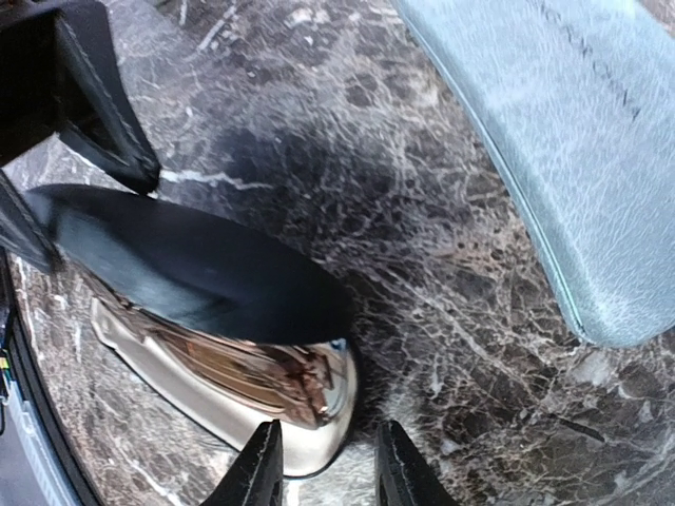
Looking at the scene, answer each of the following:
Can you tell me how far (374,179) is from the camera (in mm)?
128

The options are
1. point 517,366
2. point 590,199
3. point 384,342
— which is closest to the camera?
point 590,199

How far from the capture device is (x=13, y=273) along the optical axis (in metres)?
0.327

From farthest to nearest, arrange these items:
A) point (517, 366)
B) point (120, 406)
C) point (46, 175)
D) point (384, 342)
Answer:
point (46, 175), point (120, 406), point (384, 342), point (517, 366)

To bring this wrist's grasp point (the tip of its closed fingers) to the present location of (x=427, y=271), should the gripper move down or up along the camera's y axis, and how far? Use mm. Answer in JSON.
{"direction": "up", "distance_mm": 46}

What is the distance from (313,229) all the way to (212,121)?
92 millimetres

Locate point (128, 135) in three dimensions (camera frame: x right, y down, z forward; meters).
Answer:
(-0.065, -0.039, 0.102)

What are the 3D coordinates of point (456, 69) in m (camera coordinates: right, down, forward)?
(0.036, -0.051, 0.087)

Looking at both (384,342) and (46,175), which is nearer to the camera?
(384,342)

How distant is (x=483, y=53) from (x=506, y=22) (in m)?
0.014

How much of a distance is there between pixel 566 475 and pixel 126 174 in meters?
0.180

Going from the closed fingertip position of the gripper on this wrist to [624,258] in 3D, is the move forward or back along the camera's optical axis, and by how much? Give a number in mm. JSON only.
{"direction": "back", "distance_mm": 34}

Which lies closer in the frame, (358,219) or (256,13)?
(358,219)

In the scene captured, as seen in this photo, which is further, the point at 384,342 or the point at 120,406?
the point at 120,406

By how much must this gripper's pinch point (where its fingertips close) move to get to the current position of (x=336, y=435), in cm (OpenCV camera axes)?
(0.3, 1.1, 2.1)

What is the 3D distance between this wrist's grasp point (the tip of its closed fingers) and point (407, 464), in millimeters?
30

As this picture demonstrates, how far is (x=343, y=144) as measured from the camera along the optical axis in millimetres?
137

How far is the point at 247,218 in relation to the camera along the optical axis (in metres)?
0.153

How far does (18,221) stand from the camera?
7.4 cm

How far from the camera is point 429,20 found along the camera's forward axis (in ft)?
0.293

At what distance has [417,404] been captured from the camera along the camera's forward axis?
108 millimetres

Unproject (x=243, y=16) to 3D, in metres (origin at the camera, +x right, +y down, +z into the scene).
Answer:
(-0.052, -0.147, 0.187)

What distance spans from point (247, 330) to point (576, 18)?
4.60 inches

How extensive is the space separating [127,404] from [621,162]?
0.791ft

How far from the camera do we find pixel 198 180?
173 mm

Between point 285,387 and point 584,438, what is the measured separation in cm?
9.8

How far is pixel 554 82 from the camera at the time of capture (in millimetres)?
71
